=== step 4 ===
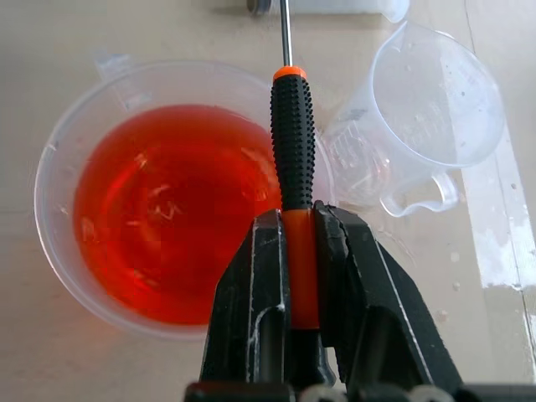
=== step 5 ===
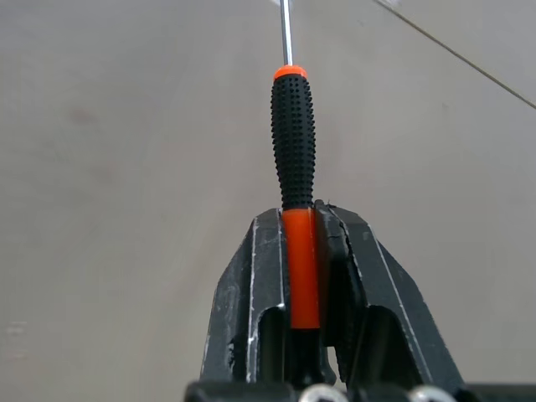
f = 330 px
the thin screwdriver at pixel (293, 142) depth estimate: 96 mm
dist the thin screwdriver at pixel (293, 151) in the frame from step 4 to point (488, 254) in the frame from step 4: 203 mm
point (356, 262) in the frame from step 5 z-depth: 68 mm
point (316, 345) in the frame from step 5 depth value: 76 mm
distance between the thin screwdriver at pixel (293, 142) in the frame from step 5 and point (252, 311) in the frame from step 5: 52 mm
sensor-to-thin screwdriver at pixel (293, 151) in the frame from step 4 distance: 93 mm
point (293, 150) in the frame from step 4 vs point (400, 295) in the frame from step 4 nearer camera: point (400, 295) in the frame from step 4
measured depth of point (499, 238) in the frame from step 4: 231 mm
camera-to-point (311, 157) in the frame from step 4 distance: 94 mm
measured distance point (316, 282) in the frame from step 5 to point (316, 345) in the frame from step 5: 14 mm
